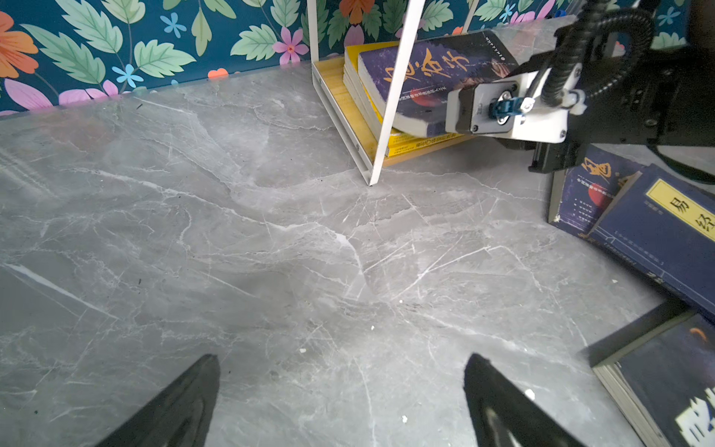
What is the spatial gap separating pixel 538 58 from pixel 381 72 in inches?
5.72

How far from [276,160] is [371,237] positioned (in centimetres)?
15.9

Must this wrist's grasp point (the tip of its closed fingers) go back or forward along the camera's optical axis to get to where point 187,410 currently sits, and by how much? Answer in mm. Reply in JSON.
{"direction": "back", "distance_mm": 20}

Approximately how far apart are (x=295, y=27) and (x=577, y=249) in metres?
0.512

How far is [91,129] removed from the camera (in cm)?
33.6

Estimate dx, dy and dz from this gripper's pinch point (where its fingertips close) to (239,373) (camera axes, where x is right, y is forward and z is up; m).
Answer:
(-0.092, 0.129, -0.071)

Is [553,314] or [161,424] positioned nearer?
[161,424]

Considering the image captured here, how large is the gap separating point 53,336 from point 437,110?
42.2 centimetres

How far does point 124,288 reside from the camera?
0.814 feet

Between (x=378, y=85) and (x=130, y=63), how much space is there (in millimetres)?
374

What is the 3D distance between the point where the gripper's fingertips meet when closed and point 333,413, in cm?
15.6

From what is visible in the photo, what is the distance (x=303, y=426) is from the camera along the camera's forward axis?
0.209 m

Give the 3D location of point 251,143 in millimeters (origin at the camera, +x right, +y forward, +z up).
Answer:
(-126, 345, 107)

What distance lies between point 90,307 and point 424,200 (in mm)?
370

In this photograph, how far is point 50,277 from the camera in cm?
24.8

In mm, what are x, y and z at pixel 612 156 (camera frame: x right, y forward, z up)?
(385, 356, 94)

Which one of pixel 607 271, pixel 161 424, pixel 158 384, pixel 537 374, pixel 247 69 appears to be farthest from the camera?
pixel 247 69

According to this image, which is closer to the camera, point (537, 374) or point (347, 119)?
point (537, 374)

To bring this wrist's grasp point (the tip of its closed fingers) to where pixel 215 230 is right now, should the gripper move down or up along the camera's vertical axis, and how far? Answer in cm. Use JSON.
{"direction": "up", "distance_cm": 4.7}

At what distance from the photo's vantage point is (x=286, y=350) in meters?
0.234

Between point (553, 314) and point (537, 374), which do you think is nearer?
point (537, 374)

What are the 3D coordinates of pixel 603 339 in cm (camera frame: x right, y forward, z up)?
(27.1, 25.9, -10.9)

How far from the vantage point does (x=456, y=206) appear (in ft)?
1.053

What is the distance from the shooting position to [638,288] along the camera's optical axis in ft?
0.946

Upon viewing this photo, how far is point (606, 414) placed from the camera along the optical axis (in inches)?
9.00

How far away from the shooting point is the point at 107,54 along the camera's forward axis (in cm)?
35.3

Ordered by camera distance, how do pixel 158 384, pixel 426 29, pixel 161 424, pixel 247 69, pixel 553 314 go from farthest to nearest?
pixel 426 29 → pixel 247 69 → pixel 553 314 → pixel 158 384 → pixel 161 424
